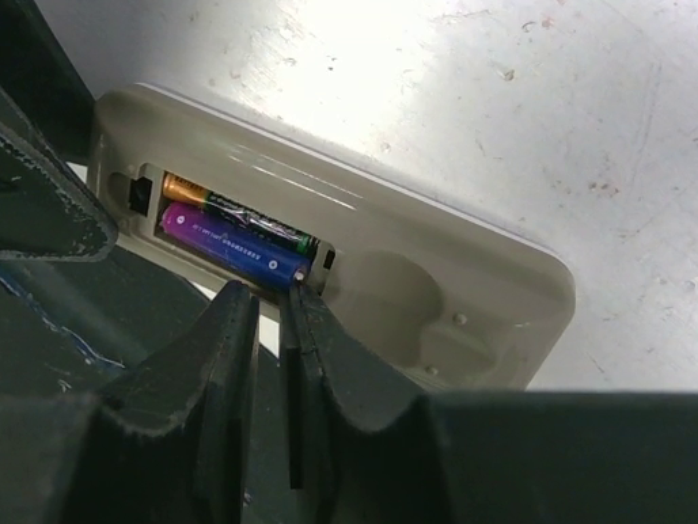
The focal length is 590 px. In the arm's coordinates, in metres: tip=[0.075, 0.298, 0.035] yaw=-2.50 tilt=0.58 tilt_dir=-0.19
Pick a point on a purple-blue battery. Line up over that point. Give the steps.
Purple-blue battery: at (272, 266)
Where the gripper would land: (267, 289)
Error right in the picture ≈ 0.001 m
Error up in the picture ≈ 0.007 m
Picture right, in the arm's axes = (cos(yaw), sin(yaw)) = (cos(-2.50), sin(-2.50)) = (-0.801, -0.598)
Picture up, in the arm's axes = (-sin(yaw), cos(yaw)) = (0.598, -0.801)
Move = error right × picture right + error up × picture up = 0.001 × (-0.801, -0.598) + 0.007 × (0.598, -0.801) = (0.003, -0.006) m
New position = tip + move = (0.075, 0.298) + (0.003, -0.006) = (0.078, 0.292) m
Distance to move = √(0.003² + (-0.006)²) = 0.007 m
Lined up before moving (within 0.02 m)? 0.007 < 0.02, so yes
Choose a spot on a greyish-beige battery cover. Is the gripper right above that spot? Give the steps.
Greyish-beige battery cover: at (444, 291)
Where the gripper would land: (267, 289)
Error right in the picture ≈ 0.043 m
Error up in the picture ≈ 0.007 m
Picture right, in the arm's axes = (cos(yaw), sin(yaw)) = (cos(-2.50), sin(-2.50)) = (-0.801, -0.598)
Picture up, in the arm's axes = (-sin(yaw), cos(yaw)) = (0.598, -0.801)
Move = error right × picture right + error up × picture up = 0.043 × (-0.801, -0.598) + 0.007 × (0.598, -0.801) = (-0.030, -0.031) m
New position = tip + move = (0.075, 0.298) + (-0.030, -0.031) = (0.045, 0.267) m
Distance to move = √((-0.030)² + (-0.031)²) = 0.043 m
Lined up (within 0.02 m)? 0.043 ≥ 0.02, so no
